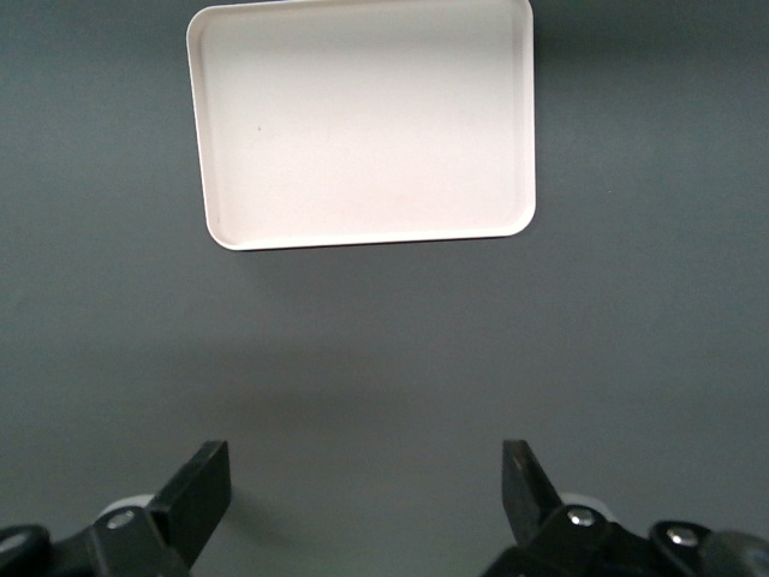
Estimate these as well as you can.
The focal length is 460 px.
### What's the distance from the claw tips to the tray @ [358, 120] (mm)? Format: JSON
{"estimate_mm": 435}

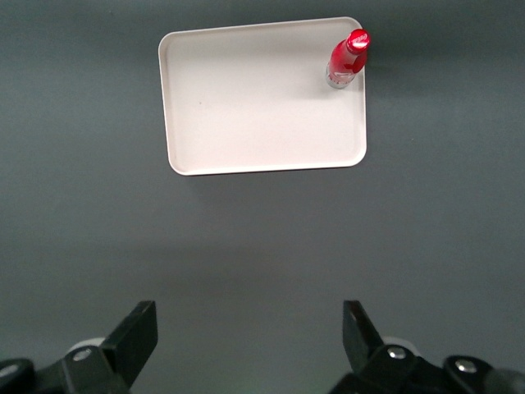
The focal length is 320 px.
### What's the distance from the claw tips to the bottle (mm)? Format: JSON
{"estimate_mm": 411}

